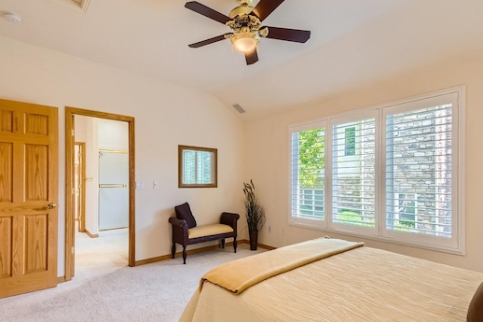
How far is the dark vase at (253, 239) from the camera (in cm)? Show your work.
Edge pixels: (253, 229), (253, 250)
True size ≈ 39.2 cm
Apparent size = 250 - 229 = 21 px
Focal length ≈ 260 px
Depth = focal length × true size / apparent size = 260 × 39.2 / 21 = 485.3 cm
